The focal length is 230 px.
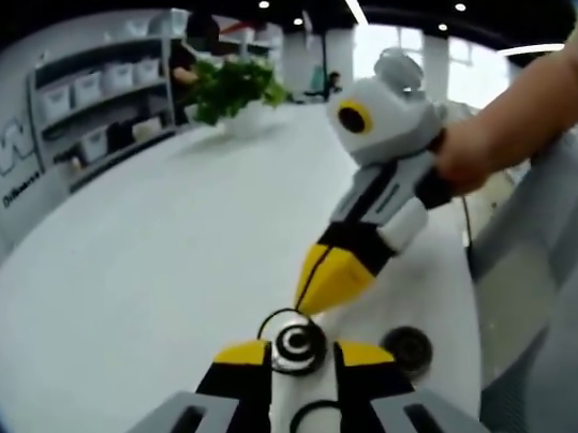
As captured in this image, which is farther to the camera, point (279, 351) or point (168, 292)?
point (168, 292)

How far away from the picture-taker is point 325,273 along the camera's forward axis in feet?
0.42

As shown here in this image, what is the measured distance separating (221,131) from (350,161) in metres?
0.68

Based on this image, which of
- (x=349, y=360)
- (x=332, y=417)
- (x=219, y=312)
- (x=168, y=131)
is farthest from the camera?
(x=168, y=131)

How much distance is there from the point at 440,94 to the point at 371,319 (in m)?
5.15

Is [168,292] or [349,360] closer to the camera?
[349,360]

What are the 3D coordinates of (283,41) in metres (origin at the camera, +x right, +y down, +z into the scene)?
(-0.158, -3.734, 3.786)

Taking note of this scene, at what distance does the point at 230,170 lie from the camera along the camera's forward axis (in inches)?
18.84

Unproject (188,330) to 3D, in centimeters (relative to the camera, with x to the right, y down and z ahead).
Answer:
(-9.1, 9.9, 17.0)

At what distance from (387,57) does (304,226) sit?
21.4 cm

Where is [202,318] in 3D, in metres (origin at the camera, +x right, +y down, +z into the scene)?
(-0.080, 0.091, 0.181)

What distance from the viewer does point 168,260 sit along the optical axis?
251 millimetres

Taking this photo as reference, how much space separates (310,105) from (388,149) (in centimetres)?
155.1

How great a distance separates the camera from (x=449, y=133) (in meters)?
0.14

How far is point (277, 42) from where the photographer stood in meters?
3.34

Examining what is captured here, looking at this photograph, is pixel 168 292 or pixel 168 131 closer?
pixel 168 292

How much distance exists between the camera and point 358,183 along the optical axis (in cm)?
18.0

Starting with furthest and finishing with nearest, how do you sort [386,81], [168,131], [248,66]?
[168,131]
[248,66]
[386,81]

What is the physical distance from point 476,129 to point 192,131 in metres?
1.23

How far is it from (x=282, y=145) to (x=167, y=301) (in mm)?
512

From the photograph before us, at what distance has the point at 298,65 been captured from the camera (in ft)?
13.05

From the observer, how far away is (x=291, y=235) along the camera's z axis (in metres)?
0.27

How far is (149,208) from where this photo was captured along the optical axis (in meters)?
0.38
